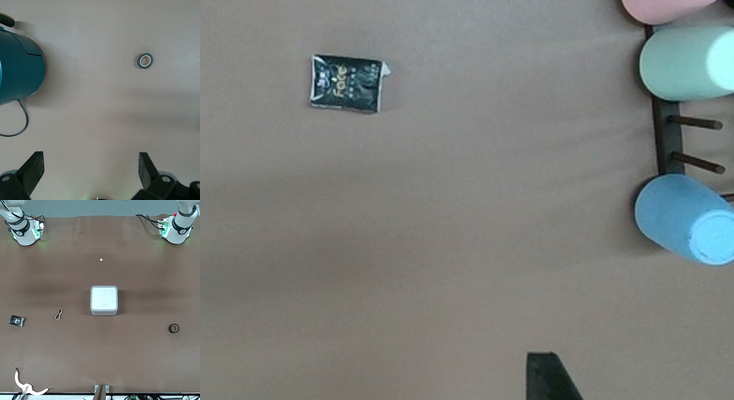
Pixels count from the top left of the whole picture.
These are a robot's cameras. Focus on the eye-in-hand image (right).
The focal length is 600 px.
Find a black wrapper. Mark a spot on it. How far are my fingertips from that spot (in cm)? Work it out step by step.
Where the fingertips would meet: at (351, 363), depth ≈ 16.4 cm
Black wrapper: at (350, 84), depth ≈ 64.4 cm
Forward = object depth - fingertip depth = 64.4 - 16.4 = 48.0 cm
Right of the fingertips ≈ -3.2 cm
Down from the fingertips ≈ -12.8 cm
Total distance = √(forward² + right² + down²) = √(48.0² + (-3.2)² + (-12.8)²) = 49.8 cm
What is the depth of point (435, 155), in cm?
66.3
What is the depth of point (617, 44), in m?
0.646
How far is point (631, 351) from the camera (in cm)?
68.8
